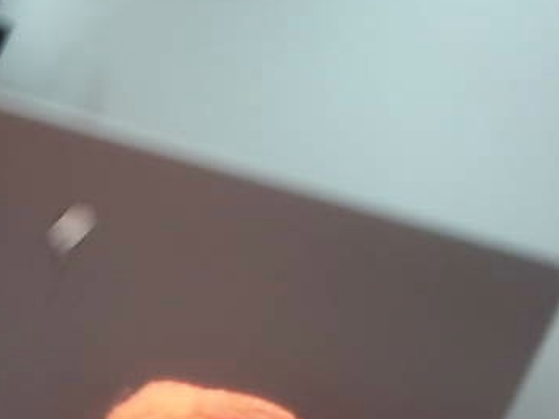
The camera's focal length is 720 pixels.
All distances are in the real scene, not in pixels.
- Distance of the spot at (215, 229) relative to the spot at (532, 91)? No need to be exact.
- 1.0 meters
- depth of the spot at (420, 72)
No need to be exact.
- 1.7 meters
- Range to the spot at (215, 229)? No need to be exact.
- 0.7 meters
- What depth would a depth sensor at the camera report for the spot at (10, 197)? No need to be exact.
- 0.6 meters
- Is the spot at (218, 180) farther from the camera than the spot at (375, 164), or is it the other way around?
- the spot at (375, 164)
- From this vantage point, how far off is the spot at (227, 62)? No need to be exact.
- 2.2 meters
